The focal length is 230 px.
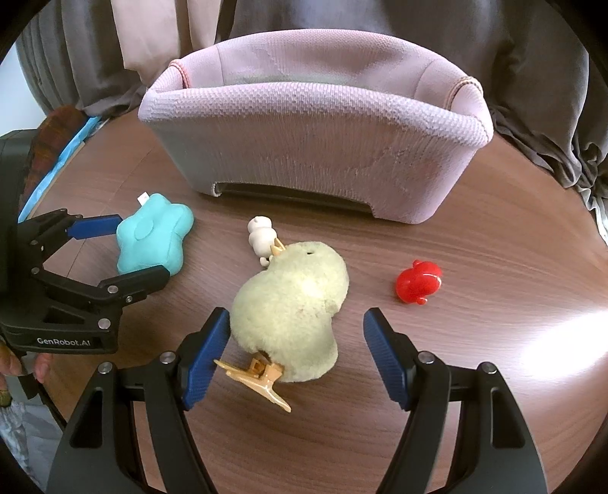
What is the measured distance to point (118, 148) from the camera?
29.0 cm

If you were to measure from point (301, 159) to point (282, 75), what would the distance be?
13.0 cm

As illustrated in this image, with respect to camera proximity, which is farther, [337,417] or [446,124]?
[337,417]

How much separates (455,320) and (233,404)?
156mm

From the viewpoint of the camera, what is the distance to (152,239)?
0.149 meters

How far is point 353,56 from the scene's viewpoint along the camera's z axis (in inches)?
6.14

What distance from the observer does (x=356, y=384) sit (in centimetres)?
11.7

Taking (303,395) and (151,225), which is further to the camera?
(151,225)

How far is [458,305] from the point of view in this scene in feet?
0.439

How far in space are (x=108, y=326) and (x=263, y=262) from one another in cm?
10.4

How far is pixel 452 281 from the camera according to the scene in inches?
5.64

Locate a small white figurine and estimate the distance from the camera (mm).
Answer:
(262,238), 154 mm

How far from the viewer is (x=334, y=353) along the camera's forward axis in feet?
0.347

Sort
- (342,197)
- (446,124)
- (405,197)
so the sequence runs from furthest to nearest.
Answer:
(342,197)
(405,197)
(446,124)

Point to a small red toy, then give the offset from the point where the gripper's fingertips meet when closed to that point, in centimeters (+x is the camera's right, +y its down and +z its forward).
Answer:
[418, 281], offset (6.7, -1.7, -1.1)

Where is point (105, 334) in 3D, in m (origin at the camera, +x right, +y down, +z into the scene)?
(-0.093, 0.042, 0.078)

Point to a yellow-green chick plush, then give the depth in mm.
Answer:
[293, 304], 98 mm

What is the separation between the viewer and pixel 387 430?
99 millimetres

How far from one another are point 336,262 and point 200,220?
0.412ft

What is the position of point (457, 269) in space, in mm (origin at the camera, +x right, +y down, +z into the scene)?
(122, 17, 147)
